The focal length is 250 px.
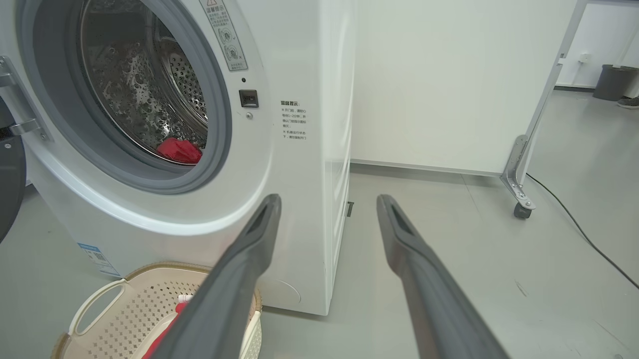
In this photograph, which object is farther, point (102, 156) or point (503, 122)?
point (503, 122)

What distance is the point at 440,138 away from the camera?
2.840 ft

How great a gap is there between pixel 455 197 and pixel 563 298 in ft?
1.450

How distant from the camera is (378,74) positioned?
2.580ft

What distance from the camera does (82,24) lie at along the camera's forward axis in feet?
1.181

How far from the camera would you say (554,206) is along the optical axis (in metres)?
0.849

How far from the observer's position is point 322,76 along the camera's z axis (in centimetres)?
25.7

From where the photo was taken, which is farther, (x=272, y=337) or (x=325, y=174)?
(x=272, y=337)

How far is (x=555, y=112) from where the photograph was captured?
181.6 centimetres

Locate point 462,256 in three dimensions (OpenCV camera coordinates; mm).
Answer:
(406, 163, 685)

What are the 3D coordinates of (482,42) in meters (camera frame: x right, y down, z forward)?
(0.468, -0.449, 0.675)

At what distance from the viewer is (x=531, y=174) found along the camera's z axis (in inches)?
40.82

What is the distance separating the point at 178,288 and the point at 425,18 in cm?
93.7

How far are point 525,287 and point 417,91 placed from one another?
64.0cm

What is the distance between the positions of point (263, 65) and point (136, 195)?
13.66 inches

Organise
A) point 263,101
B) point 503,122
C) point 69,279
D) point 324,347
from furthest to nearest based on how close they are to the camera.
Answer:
point 503,122 → point 69,279 → point 324,347 → point 263,101

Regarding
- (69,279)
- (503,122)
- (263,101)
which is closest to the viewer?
(263,101)

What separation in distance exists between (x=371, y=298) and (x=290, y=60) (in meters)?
0.533

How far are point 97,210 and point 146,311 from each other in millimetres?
224

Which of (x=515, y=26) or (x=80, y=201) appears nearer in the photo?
(x=80, y=201)

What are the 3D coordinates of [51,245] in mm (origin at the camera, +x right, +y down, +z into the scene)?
(-852, 148, 735)

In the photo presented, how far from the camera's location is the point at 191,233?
431 mm

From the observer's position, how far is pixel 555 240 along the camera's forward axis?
28.19 inches
